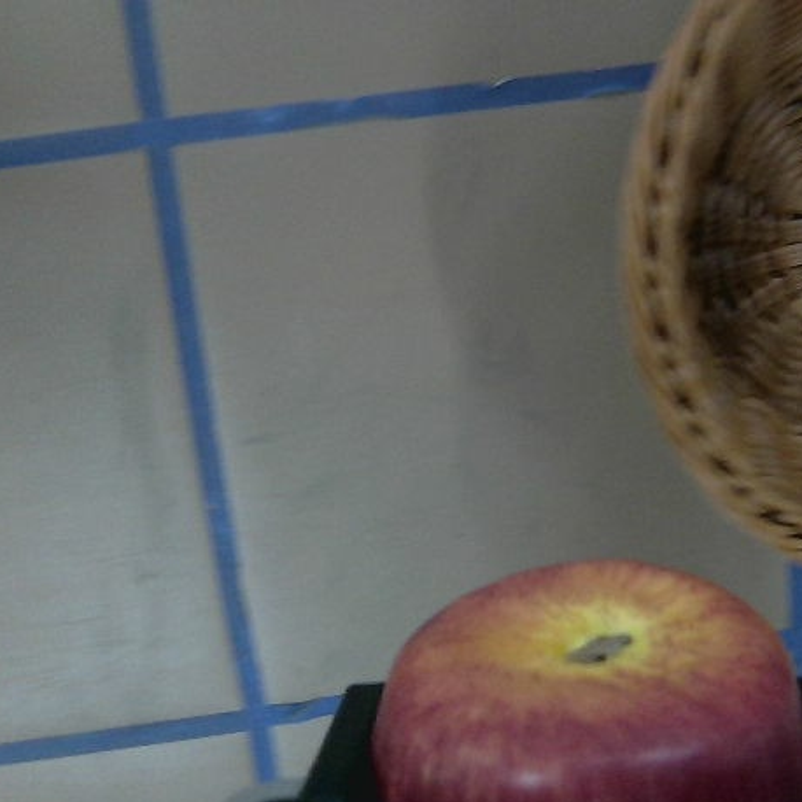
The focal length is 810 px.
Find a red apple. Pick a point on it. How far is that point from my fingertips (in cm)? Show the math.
Where the fingertips would meet: at (580, 713), depth ~ 16.0 cm
Red apple: at (589, 699), depth ~ 12.4 cm
Forward = object depth - fingertip depth = 12.4 - 16.0 = -3.6 cm
Right of the fingertips ~ -0.1 cm
Down from the fingertips ~ -1.5 cm
Total distance = sqrt(forward**2 + right**2 + down**2) = sqrt((-3.6)**2 + (-0.1)**2 + (-1.5)**2) = 3.9 cm
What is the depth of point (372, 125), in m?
0.302
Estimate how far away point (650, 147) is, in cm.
24.8
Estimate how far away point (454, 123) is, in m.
0.304
